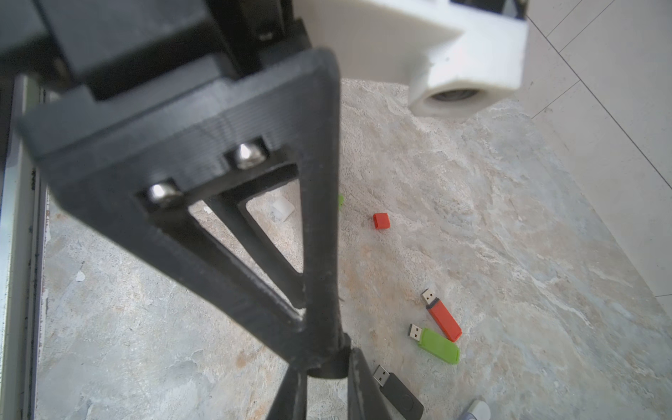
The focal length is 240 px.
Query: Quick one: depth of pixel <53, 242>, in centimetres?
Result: 19.6cm
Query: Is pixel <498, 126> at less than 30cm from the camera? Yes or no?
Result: No
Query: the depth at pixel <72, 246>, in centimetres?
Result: 19.9cm
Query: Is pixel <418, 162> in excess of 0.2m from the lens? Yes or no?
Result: Yes
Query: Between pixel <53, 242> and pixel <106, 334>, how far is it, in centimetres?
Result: 9.1cm
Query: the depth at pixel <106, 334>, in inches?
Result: 7.1in
